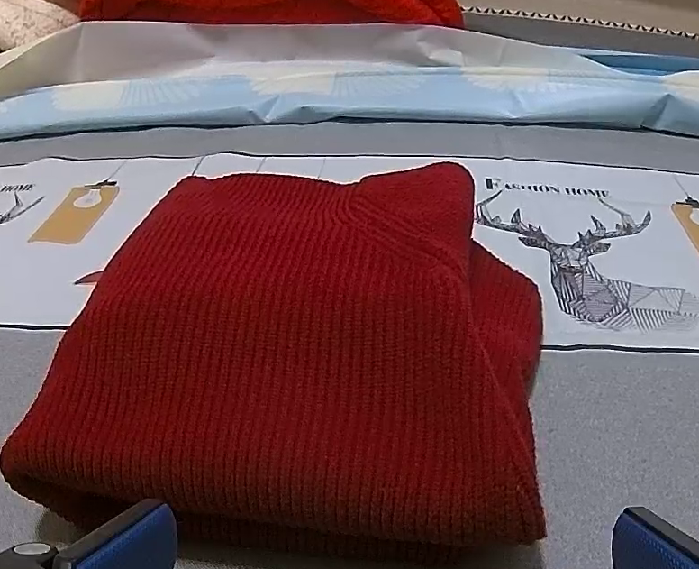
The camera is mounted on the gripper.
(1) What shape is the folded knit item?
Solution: Roughly a four-sided bundle, wider at the bottom
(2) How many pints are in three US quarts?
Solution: Six pints
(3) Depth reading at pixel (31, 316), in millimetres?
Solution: I'd estimate 484 mm.
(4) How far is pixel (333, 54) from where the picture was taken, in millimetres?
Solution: I'd estimate 934 mm.
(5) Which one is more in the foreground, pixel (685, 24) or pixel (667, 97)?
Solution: pixel (667, 97)
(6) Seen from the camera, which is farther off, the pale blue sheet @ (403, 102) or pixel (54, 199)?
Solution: The pale blue sheet @ (403, 102), it's more distant.
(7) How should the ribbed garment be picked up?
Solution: Grip it gently through several layers so it stays folded and the knit doesn't snag.
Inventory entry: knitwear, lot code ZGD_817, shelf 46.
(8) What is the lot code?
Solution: The lot code is ZGD_817.
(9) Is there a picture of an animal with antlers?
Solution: Yes, a deer is printed on the white band at the right.
